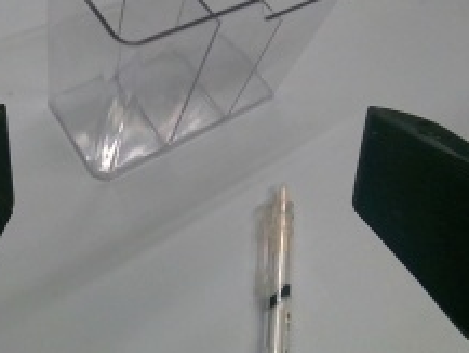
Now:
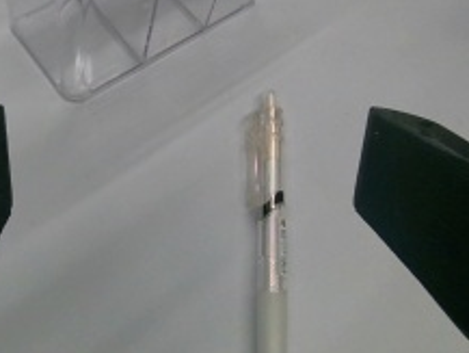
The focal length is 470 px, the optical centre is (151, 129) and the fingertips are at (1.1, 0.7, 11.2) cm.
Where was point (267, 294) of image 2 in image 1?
out of view
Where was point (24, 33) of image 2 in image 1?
[61, 109]
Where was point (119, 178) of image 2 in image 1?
[138, 257]
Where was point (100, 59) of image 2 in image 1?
[128, 140]
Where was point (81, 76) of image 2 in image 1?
[109, 155]
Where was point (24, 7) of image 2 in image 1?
[64, 85]
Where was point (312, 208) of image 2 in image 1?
[316, 300]
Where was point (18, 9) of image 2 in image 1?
[58, 86]
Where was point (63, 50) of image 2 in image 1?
[95, 129]
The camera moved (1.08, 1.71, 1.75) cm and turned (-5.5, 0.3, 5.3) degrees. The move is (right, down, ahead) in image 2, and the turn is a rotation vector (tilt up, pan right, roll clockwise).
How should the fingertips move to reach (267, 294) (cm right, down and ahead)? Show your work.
Match in image 1: out of view, so can't triangulate
Depth by eye ~ 18.8 cm
Right of the camera = (x - centre x) * depth / focal length = (267 - 151) * 18.8 / 470 = 4.6 cm
Down from the camera = (y - centre y) * depth / focal length = (294 - 129) * 18.8 / 470 = 6.6 cm
Offset = (right, down, depth) - fingertips = (4.6, 6.6, 18.8) - (1.1, 0.7, 11.2) = (3.5, 5.9, 7.6) cm
Between the fingers? no
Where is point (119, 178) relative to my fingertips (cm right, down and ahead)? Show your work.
Match in image 1: (138, 257)
Lens distortion: small
Without the rotation = (138, 257) rotated by (5.5, -0.3, -5.3) degrees = (145, 210)
Disparity in y = 210 - 178 = 32 px
Pixels from centre = 210 - 129 = 81 px
Depth = (focal length * move down - pixels from centre * move ahead) / disparity = (470 * 1.71 - 81 * 1.75) / 32 = (803.7 - 141.75) / 32 = 661.95 / 32 = 20.7 cm
Right of the camera = (x - centre x) * depth / focal length = (119 - 151) * 20.7 / 470 = -1.4 cm
Down from the camera = (y - centre y) * depth / focal length = (178 - 129) * 20.7 / 470 = 2.2 cm
Offset = (right, down, depth) - fingertips = (-1.4, 2.2, 20.7) - (1.1, 0.7, 11.2) = (-2.5, 1.5, 9.5) cm
Between the fingers? no
